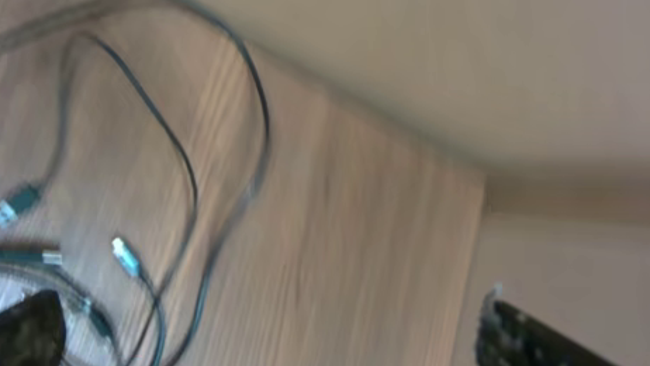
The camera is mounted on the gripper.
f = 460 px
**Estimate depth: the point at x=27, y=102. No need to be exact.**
around 31 cm

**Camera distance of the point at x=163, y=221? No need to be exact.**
around 37 cm

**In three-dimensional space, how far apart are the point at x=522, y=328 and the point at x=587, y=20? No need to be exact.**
around 28 cm

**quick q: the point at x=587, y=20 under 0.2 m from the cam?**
no

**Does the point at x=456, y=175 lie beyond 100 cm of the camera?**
no

